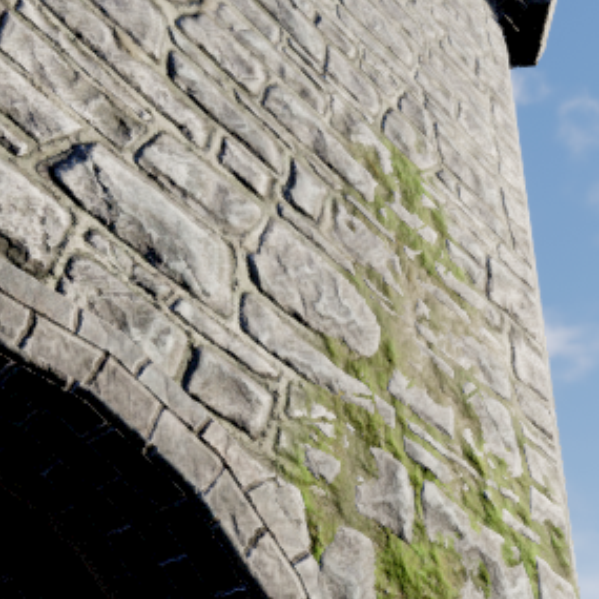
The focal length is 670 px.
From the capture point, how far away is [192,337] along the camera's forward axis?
258cm

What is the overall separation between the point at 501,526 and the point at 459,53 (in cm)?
552

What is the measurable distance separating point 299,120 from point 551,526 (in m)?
2.76

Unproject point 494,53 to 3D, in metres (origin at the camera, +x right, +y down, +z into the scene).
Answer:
(2.27, -2.89, 8.79)

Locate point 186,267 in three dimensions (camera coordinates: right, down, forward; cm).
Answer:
(-48, -12, 276)

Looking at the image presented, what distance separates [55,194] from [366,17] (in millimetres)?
4307

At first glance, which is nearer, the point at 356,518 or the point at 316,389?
the point at 356,518

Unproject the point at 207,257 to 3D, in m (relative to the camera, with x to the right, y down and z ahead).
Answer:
(-0.41, -0.17, 2.89)

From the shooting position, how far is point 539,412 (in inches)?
180

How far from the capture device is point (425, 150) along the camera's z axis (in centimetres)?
546

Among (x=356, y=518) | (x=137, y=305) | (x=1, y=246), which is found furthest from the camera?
(x=356, y=518)

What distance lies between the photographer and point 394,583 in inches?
107

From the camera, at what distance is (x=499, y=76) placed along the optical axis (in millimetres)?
8362

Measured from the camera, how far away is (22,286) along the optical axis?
1969 millimetres

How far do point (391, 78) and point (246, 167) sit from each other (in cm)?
266

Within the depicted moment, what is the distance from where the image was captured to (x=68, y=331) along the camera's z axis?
2.01 m

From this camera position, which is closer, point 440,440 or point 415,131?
point 440,440

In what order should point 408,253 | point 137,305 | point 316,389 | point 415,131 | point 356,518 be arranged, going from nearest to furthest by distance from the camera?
point 137,305 → point 356,518 → point 316,389 → point 408,253 → point 415,131

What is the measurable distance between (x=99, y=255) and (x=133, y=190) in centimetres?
43

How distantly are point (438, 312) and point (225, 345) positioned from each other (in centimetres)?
191

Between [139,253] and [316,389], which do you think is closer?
[139,253]

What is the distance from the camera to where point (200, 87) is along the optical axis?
355 centimetres

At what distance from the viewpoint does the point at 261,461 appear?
8.27 ft
